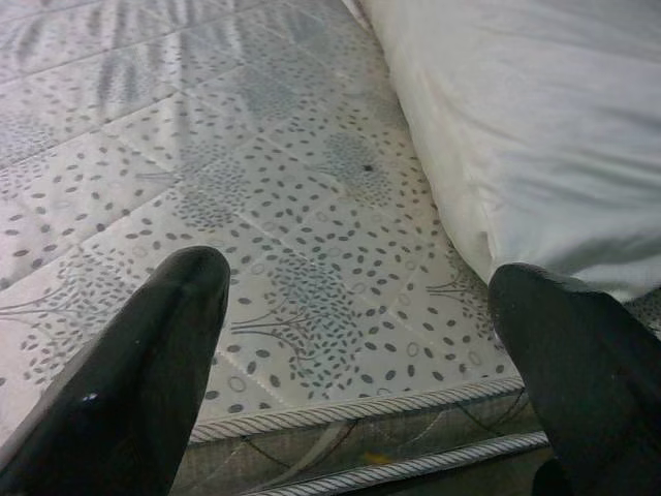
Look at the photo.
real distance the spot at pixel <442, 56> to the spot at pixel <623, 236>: 23.8cm
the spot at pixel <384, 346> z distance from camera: 29.4cm
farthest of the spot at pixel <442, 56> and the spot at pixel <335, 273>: The spot at pixel <442, 56>
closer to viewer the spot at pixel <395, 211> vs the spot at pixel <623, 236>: The spot at pixel <623, 236>
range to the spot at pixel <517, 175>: 29.6cm
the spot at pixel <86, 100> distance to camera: 38.6cm
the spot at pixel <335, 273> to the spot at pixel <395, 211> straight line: 10.0cm
